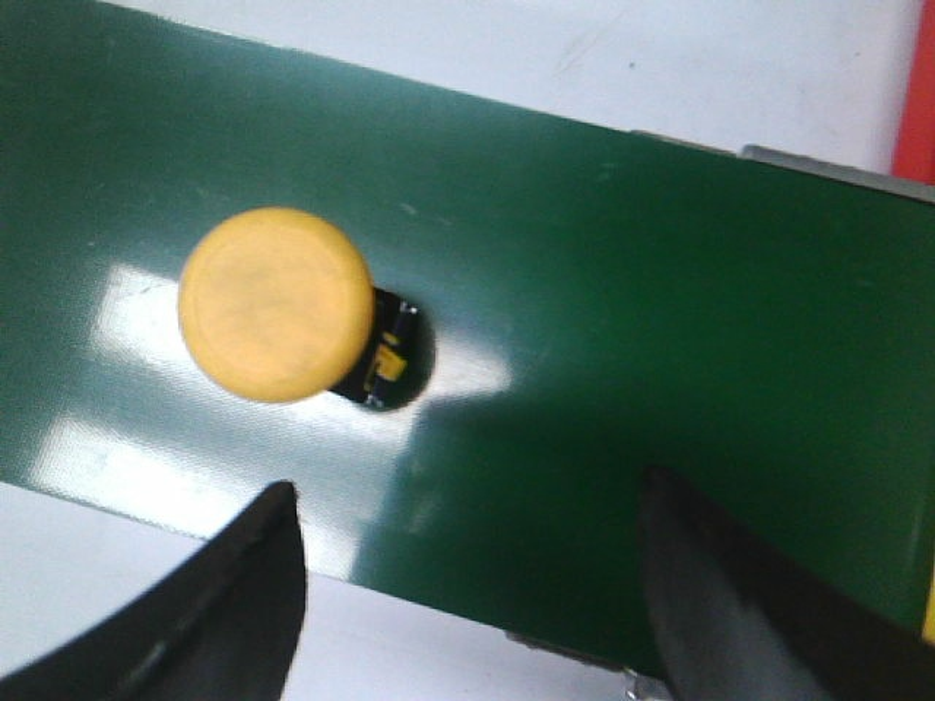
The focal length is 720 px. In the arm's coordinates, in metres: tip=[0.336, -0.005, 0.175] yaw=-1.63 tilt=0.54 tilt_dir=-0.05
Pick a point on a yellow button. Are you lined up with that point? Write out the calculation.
Yellow button: pixel (278, 285)
Spot straight below the gripper: (481, 501)
Offset right in the image ≈ -0.036 m
Offset up in the image ≈ 0.044 m
Image right, in the arm's axes = (cos(yaw), sin(yaw)) = (cos(-1.63), sin(-1.63)) = (-0.059, -0.998)
Image up, in the arm's axes = (-sin(yaw), cos(yaw)) = (0.998, -0.059)
Move = offset right · image right + offset up · image up = -0.036 · (-0.059, -0.998) + 0.044 · (0.998, -0.059) = (0.046, 0.033) m
Goal = tip + move = (0.336, -0.005) + (0.046, 0.033) = (0.382, 0.028) m
Distance to move = √(0.046² + 0.033²) = 0.057 m
Lined up (within 0.02 m)? 0.057 ≥ 0.02, so no
